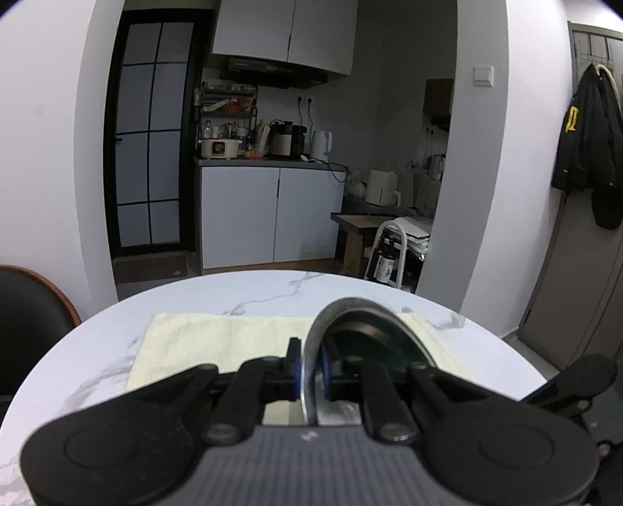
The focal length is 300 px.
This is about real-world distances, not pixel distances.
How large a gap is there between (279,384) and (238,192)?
1691 millimetres

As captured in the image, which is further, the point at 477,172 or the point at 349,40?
the point at 349,40

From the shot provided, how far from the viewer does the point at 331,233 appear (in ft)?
6.832

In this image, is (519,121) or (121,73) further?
(121,73)

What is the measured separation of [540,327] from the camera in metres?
1.331

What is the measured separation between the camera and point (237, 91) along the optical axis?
1.785 meters

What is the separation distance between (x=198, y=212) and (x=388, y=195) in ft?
4.159

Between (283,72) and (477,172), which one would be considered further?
(283,72)

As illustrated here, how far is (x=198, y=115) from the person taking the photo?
1.742 m

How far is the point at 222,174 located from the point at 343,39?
1.259 metres

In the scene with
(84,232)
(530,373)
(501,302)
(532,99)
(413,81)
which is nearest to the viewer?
(530,373)

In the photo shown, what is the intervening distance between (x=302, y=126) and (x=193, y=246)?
3.920 feet

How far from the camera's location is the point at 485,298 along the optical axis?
109.8cm

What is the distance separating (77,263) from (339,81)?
7.495 feet

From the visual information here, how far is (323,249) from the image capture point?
2111 millimetres

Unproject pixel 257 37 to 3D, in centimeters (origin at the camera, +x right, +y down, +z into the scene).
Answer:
(-32.3, -133.5, 144.5)

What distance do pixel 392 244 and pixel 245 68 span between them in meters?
1.384

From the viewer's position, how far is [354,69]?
2.104 m

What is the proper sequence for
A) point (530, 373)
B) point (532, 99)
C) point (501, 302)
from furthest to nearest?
point (501, 302)
point (532, 99)
point (530, 373)

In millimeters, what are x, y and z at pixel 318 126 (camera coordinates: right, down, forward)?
(53, -987, 2161)

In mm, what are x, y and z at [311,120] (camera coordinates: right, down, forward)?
(4, -1027, 2124)

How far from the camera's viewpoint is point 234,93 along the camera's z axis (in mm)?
1782

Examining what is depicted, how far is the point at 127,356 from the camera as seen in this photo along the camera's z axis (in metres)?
0.233
